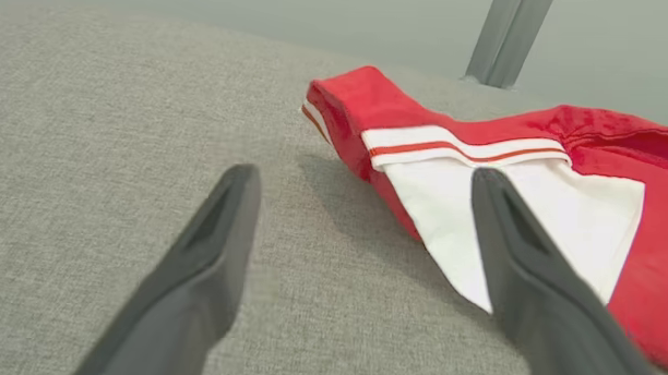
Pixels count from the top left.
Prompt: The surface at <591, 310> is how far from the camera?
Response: about 71 mm

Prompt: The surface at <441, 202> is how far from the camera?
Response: about 231 mm

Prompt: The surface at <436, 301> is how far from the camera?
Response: about 236 mm

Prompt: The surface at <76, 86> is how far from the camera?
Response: about 313 mm

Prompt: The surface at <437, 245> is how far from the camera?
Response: about 230 mm

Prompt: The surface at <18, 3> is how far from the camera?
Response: about 398 mm

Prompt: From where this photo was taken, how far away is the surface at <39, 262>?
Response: about 217 mm

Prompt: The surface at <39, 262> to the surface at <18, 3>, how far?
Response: about 278 mm

